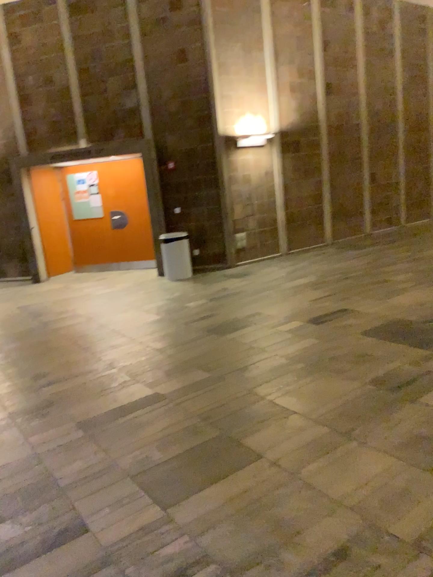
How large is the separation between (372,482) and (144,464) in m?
1.13

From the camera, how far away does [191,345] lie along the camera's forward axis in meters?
4.32

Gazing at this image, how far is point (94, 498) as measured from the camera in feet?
7.46

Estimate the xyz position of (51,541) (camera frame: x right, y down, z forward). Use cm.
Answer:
(-69, 110, 203)

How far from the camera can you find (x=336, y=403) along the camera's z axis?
2959mm

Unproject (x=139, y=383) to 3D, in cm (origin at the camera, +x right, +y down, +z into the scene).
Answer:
(-57, 76, 359)

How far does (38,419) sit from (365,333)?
2.66 metres

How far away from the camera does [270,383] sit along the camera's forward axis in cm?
336

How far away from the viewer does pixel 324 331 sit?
168 inches

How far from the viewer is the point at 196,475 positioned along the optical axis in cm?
237

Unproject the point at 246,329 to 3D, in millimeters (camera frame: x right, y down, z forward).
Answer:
(289, 447, 4562)

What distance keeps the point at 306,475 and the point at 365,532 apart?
426 mm

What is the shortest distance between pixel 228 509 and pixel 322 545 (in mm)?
441

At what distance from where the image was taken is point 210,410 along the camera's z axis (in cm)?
304

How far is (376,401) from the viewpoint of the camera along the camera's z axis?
292 cm

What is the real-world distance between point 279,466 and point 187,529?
58cm

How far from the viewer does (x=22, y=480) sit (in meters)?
2.50
